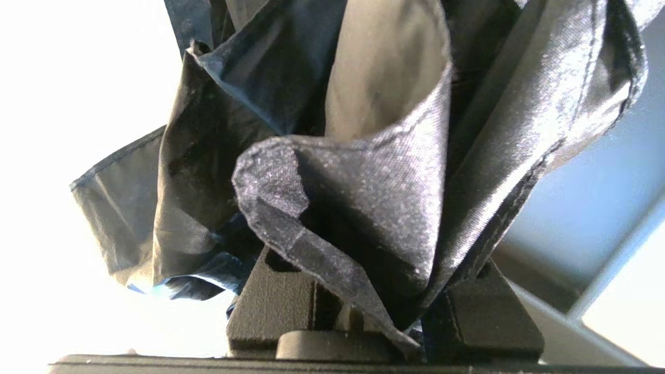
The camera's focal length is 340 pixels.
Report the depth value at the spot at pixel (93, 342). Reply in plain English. Depth: 0.677 m.
